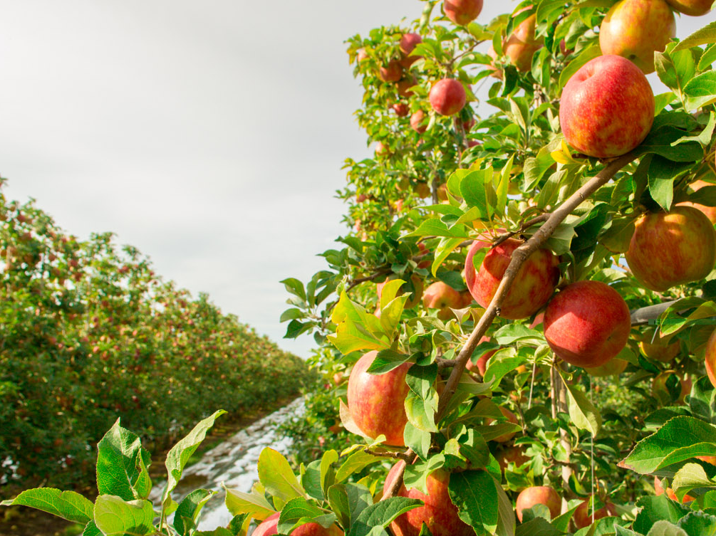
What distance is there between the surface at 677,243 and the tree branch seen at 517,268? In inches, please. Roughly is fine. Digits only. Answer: 7
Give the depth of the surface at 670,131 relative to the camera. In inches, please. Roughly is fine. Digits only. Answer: 22
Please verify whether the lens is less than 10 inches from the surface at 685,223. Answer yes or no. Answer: no
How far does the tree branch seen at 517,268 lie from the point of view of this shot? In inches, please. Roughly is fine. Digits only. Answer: 21
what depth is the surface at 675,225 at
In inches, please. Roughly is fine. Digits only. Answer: 23
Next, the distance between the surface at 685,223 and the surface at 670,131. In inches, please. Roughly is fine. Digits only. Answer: 4
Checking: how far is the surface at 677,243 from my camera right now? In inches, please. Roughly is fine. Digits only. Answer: 23
